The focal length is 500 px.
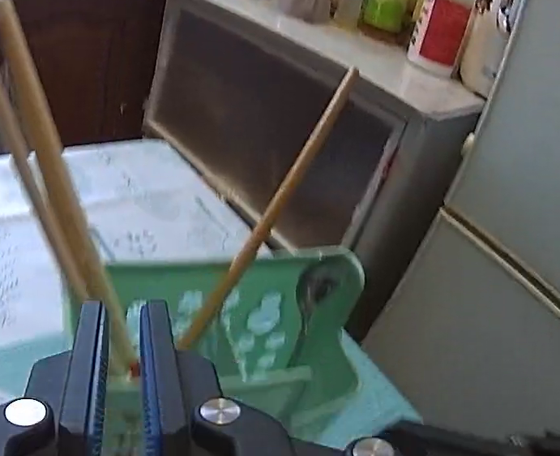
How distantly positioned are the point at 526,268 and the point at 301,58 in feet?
1.377

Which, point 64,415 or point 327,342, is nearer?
point 64,415

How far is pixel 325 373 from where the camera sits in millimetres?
207

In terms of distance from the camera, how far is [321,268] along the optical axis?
0.653ft

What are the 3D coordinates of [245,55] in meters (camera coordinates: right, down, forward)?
(-0.048, -0.280, 0.784)

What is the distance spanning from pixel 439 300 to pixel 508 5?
414 millimetres

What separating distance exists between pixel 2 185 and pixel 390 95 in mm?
458

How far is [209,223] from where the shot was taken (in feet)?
1.431

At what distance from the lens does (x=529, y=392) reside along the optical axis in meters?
0.560

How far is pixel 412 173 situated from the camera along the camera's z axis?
0.630 metres

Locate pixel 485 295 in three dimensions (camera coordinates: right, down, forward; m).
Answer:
(0.268, 0.088, 0.597)

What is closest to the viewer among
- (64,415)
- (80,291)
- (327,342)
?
(64,415)

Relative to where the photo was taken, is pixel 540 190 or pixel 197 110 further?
pixel 197 110

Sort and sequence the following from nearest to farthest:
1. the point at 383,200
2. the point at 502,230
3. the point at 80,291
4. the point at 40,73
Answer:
the point at 80,291
the point at 502,230
the point at 383,200
the point at 40,73

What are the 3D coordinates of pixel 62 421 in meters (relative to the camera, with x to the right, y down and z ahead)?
(-0.036, 0.035, 0.077)

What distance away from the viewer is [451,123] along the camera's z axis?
61.1 centimetres

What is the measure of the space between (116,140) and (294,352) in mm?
949

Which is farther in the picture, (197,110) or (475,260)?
(197,110)

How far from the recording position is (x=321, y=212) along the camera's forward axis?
74.8 centimetres

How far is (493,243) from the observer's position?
58.4cm

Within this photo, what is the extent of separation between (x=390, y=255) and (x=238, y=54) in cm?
40.5

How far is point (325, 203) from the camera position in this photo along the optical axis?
29.12 inches

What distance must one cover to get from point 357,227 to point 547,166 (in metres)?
0.282
